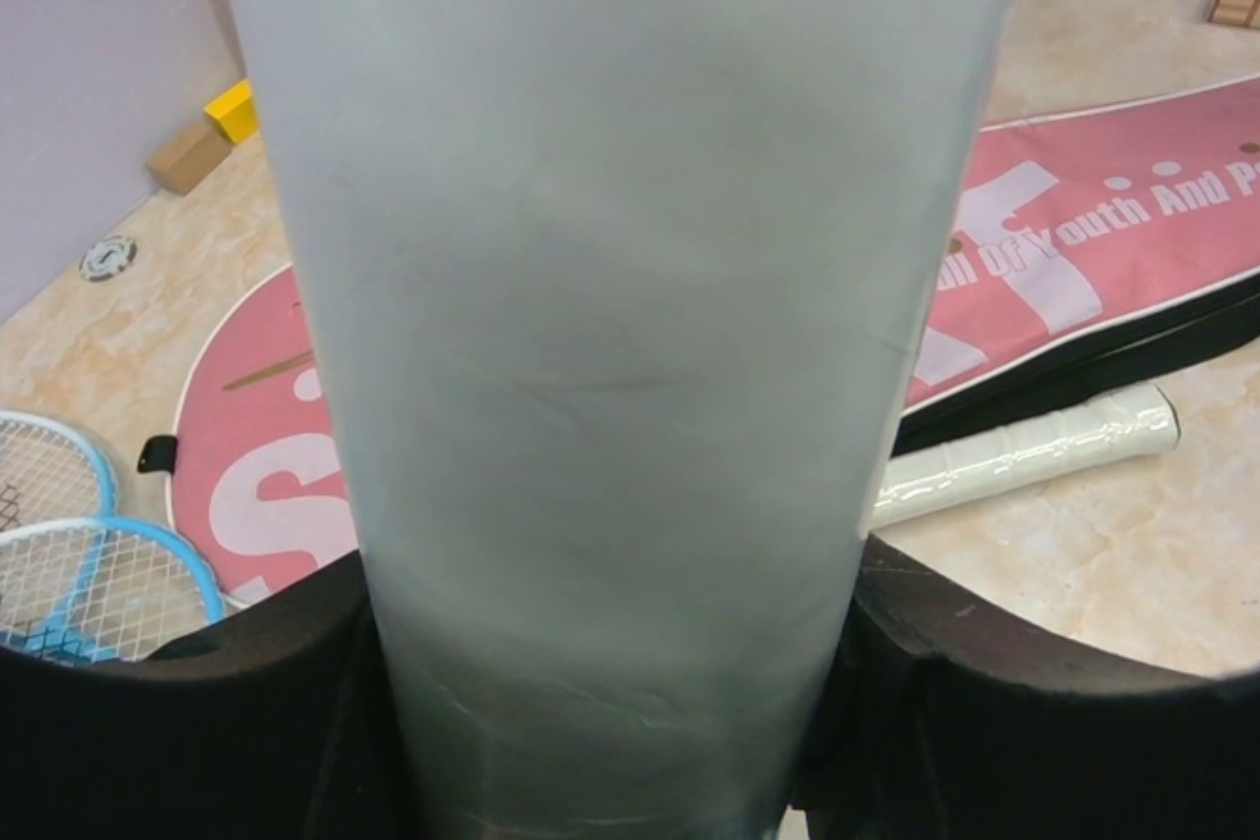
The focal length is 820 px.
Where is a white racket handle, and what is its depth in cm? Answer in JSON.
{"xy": [1119, 426], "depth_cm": 33.6}
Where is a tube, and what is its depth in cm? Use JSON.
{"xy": [620, 134], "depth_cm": 5.5}
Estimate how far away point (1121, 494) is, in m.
0.343
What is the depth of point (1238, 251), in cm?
36.6
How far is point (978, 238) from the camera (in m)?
0.403
